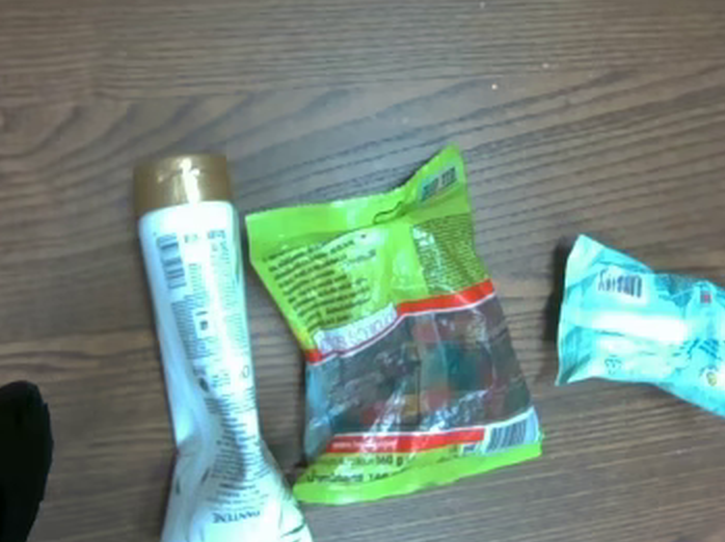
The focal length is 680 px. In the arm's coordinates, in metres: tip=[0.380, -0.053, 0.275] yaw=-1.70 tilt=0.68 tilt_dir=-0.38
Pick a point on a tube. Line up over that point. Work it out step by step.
Tube: at (233, 511)
Spot straight below the gripper: (286, 343)
Error right in the image: about -0.023 m
Error up in the image: about -0.072 m
Image right, in the arm's axes = (cos(yaw), sin(yaw)) = (cos(-1.70), sin(-1.70)) = (-0.129, -0.992)
Image up, in the arm's axes = (-sin(yaw), cos(yaw)) = (0.992, -0.129)
Move = error right * image right + error up * image up = -0.023 * (-0.129, -0.992) + (-0.072) * (0.992, -0.129) = (-0.068, 0.032) m
Goal = tip + move = (0.380, -0.053) + (-0.068, 0.032) = (0.312, -0.021) m
Distance to move = sqrt((-0.068)^2 + 0.032^2) = 0.075 m
Lined up before the move (within 0.02 m)? 0.075 >= 0.02, so no
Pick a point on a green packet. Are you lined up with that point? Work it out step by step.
Green packet: at (422, 420)
Spot straight below the gripper: (286, 343)
Error right in the image: about 0.069 m
Error up in the image: about -0.036 m
Image right, in the arm's axes = (cos(yaw), sin(yaw)) = (cos(-1.70), sin(-1.70)) = (-0.129, -0.992)
Image up, in the arm's axes = (-sin(yaw), cos(yaw)) = (0.992, -0.129)
Move = error right * image right + error up * image up = 0.069 * (-0.129, -0.992) + (-0.036) * (0.992, -0.129) = (-0.045, -0.064) m
Goal = tip + move = (0.380, -0.053) + (-0.045, -0.064) = (0.335, -0.117) m
Distance to move = sqrt((-0.045)^2 + (-0.064)^2) = 0.078 m
Lined up (within 0.02 m)? 0.078 >= 0.02, so no
